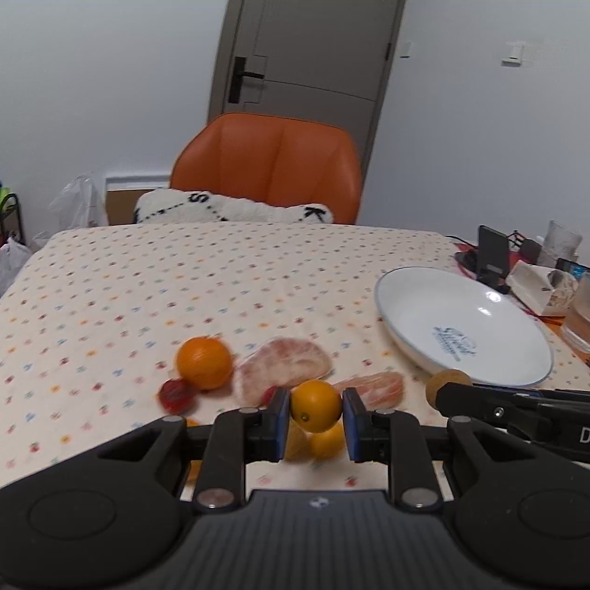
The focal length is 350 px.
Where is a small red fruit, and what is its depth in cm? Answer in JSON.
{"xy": [176, 396], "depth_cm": 21.8}
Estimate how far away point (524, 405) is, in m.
0.114
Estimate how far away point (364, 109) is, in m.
1.608
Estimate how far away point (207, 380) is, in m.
0.233
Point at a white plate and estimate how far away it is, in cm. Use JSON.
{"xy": [447, 320], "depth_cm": 38.4}
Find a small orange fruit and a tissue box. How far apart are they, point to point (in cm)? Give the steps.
Small orange fruit: at (203, 358), depth ≈ 23.1 cm
Tissue box: at (546, 290), depth ≈ 43.3 cm
Gap in the image plane ≈ 42.0 cm
Depth gap = 43.3 - 23.1 = 20.2 cm
Distance = √(gap in the image plane² + depth gap²) = √(42.0² + 20.2²) = 46.6 cm
